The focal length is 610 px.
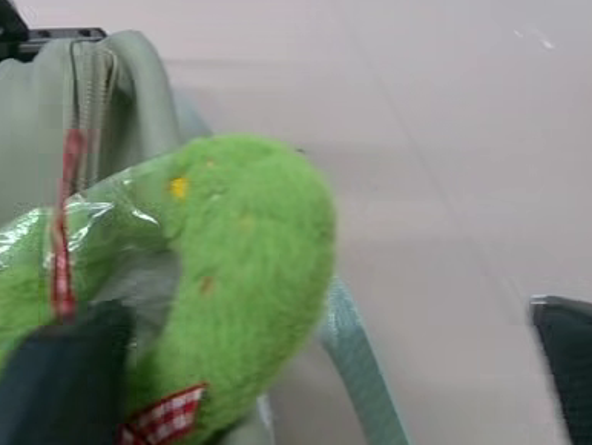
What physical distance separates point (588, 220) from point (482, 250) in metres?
0.079

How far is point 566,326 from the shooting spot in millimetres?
92

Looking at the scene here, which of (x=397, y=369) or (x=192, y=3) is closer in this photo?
(x=397, y=369)

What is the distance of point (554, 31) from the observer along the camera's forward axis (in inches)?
21.42

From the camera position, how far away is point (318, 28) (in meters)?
0.515

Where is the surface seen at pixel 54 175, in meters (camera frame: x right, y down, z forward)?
(-0.061, -0.012, 0.150)

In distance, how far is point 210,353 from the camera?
3.50 inches

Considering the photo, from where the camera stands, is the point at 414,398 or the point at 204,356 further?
the point at 414,398

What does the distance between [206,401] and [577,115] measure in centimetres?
44.1

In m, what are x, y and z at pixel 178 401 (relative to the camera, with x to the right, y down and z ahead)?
(-0.018, 0.027, 0.088)

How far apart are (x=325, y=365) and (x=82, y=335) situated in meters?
0.218

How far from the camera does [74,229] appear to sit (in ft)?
0.338

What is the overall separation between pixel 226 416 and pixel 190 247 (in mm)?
28

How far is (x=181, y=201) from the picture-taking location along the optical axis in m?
0.101

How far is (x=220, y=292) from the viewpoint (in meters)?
0.090

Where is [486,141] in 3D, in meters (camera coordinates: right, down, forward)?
(0.131, -0.055, 0.424)

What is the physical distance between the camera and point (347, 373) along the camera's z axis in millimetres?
285

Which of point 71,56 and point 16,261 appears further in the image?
point 71,56

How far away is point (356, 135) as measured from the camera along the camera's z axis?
41.8 cm

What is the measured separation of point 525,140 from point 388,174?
110mm

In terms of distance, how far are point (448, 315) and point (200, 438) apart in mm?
245

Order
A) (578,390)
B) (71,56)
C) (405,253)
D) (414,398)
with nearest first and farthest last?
(578,390), (71,56), (414,398), (405,253)

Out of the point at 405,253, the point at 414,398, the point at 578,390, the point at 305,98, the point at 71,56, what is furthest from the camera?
the point at 305,98
